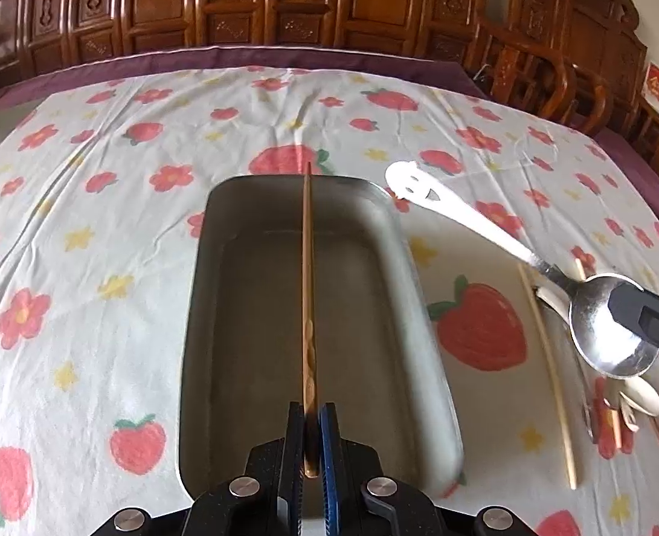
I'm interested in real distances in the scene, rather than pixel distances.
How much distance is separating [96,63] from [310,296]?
126.5 centimetres

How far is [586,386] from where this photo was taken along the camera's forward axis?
226 millimetres

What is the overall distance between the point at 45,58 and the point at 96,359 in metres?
1.405

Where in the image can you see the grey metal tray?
[217, 335]

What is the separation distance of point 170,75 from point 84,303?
452 millimetres

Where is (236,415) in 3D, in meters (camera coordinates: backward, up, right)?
(-0.186, -0.079, -0.051)

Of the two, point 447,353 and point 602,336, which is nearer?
point 602,336

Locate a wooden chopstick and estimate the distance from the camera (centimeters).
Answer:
(310, 297), 16.2 centimeters

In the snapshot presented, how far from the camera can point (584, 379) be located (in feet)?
0.756

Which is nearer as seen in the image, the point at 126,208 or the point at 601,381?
the point at 601,381

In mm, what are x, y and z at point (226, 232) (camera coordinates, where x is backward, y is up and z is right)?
(-255, 26, -72)

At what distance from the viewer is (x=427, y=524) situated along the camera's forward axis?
59mm

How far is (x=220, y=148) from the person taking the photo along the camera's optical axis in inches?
14.13

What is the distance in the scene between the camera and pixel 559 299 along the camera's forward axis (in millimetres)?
259

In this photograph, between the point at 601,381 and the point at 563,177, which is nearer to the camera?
the point at 601,381

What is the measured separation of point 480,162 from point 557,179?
0.430 ft

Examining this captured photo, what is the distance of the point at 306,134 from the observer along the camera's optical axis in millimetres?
393

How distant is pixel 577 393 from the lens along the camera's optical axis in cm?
22.2

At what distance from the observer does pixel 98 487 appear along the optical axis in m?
0.146
